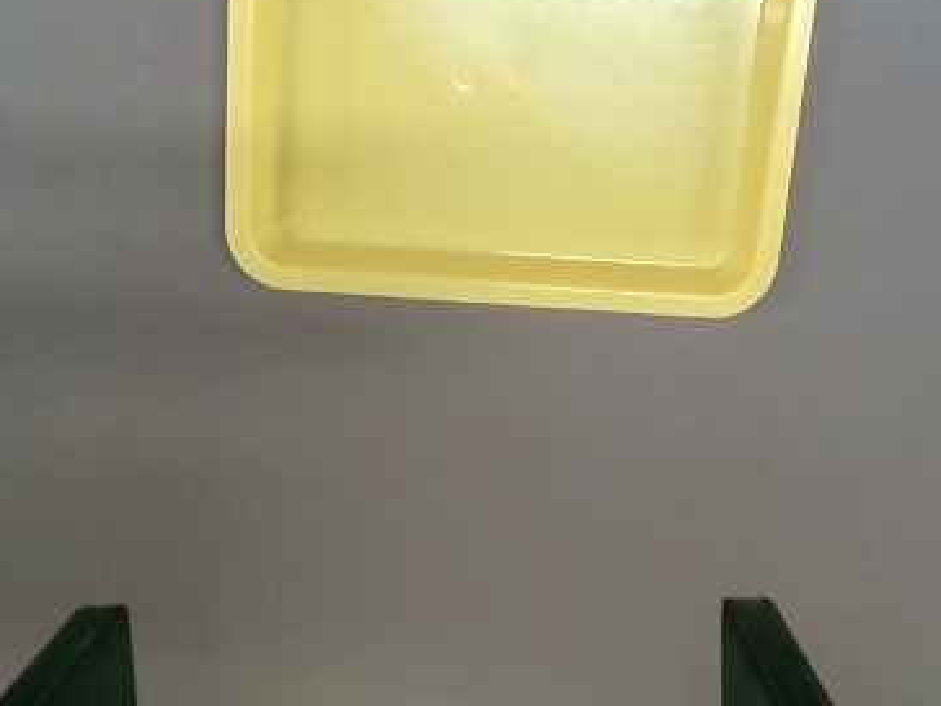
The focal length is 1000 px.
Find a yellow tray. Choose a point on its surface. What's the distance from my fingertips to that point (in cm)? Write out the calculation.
Where the fingertips would meet: at (428, 619), depth ≈ 16.4 cm
Yellow tray: at (520, 55), depth ≈ 59.9 cm
Ahead = object depth - fingertip depth = 59.9 - 16.4 = 43.5 cm
Right of the fingertips ≈ 2.7 cm
Down from the fingertips ≈ -17.9 cm
Distance = √(ahead² + right² + down²) = √(43.5² + 2.7² + (-17.9)²) = 47.1 cm
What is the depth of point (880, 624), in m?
0.691
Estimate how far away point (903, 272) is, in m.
0.632
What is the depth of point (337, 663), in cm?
69.3
